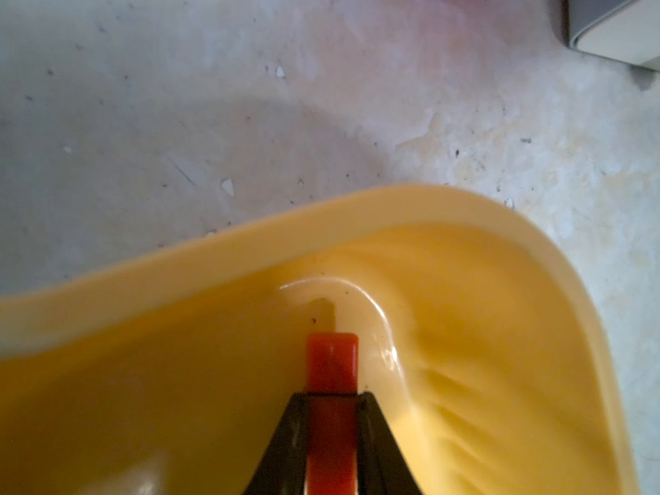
which one is more distant pixel (298, 478) or pixel (524, 208)
pixel (524, 208)
Pick the farther one: pixel (108, 268) or pixel (476, 86).
pixel (476, 86)
Is pixel (109, 143) in excess of 0.2 m from the lens?
no
Range to pixel (82, 393) in meters? Round it.
0.08 m
